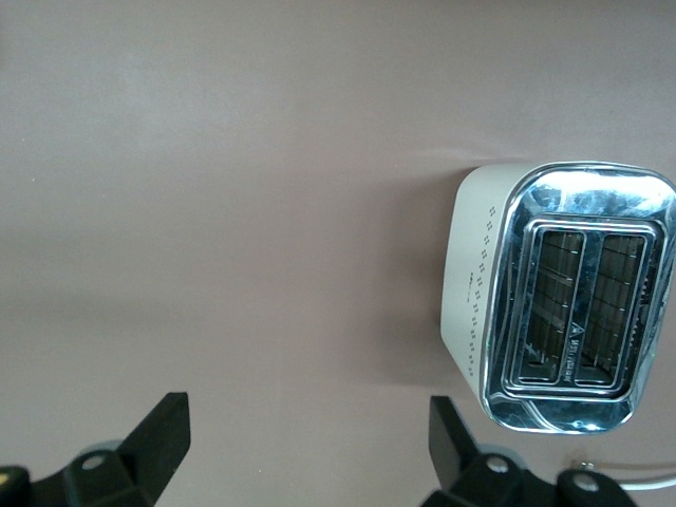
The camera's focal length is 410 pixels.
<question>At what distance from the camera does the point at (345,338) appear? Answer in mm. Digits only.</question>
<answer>547</answer>
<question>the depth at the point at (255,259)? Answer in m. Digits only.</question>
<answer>0.524</answer>
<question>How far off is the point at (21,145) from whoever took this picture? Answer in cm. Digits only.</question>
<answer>49.5</answer>
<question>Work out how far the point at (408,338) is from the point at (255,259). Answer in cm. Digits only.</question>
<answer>22.7</answer>
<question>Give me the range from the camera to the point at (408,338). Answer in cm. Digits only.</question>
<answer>54.7</answer>
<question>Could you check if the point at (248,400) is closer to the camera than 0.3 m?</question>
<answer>No.</answer>
